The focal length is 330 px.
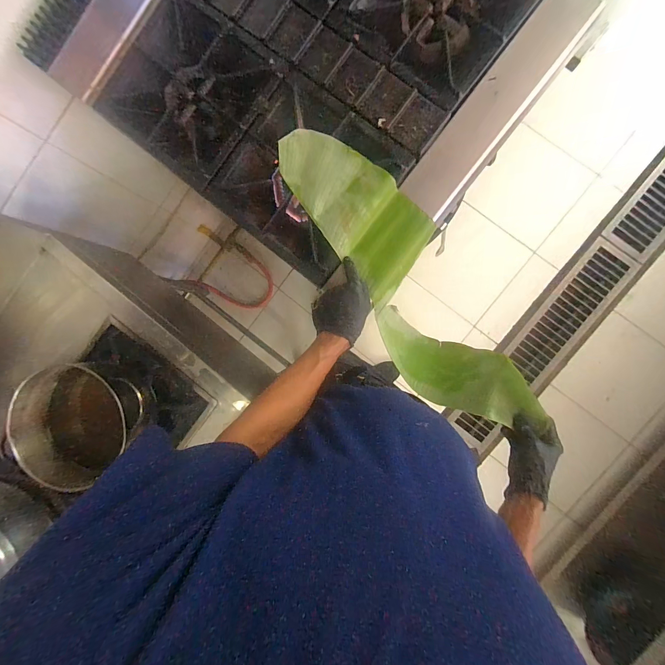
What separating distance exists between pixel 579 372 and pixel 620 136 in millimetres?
999

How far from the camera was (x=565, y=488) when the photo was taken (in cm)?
140.9

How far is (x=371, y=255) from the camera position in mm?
627

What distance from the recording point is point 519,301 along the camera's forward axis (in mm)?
1412

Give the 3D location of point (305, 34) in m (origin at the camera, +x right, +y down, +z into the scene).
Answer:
(-0.051, -0.562, 0.617)

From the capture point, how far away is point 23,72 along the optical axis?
668mm

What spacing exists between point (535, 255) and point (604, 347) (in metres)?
0.482

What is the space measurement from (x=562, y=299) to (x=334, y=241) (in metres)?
1.255

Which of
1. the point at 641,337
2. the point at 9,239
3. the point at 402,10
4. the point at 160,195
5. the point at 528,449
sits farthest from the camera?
the point at 641,337

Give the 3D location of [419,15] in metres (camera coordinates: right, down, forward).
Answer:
(0.165, -0.605, 0.625)

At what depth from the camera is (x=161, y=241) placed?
1278 mm

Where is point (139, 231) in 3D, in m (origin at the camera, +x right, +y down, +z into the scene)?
(-0.687, -0.358, 1.163)

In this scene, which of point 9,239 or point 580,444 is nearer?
point 9,239

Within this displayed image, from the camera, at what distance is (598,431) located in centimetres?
135.7

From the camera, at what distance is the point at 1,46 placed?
62.0 cm

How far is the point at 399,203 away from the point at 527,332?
1.108 metres

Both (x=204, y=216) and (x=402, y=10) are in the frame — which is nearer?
(x=402, y=10)

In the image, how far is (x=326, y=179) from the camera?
61.4cm

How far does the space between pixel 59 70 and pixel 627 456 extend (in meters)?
2.070

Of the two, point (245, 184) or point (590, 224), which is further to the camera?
point (590, 224)

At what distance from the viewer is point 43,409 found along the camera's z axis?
70.0 cm

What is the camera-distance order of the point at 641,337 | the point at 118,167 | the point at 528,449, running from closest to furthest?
1. the point at 528,449
2. the point at 118,167
3. the point at 641,337

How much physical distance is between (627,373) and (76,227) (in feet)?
6.691
